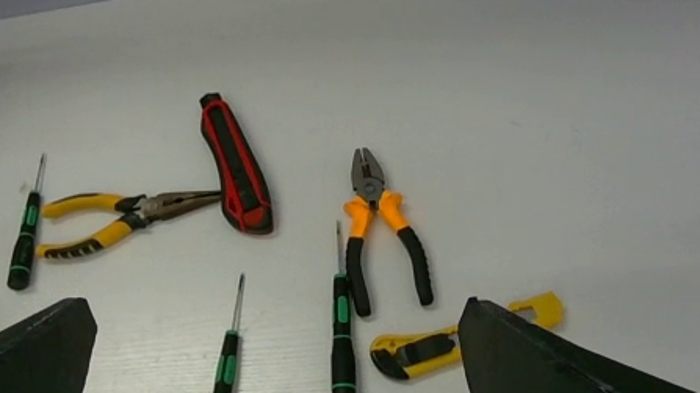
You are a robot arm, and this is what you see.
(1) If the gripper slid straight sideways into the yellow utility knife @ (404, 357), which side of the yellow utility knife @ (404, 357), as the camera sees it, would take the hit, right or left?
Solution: Left
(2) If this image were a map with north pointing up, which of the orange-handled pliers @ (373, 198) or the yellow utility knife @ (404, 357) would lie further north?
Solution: The orange-handled pliers
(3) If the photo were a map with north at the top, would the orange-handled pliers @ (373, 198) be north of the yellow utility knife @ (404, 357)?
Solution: Yes
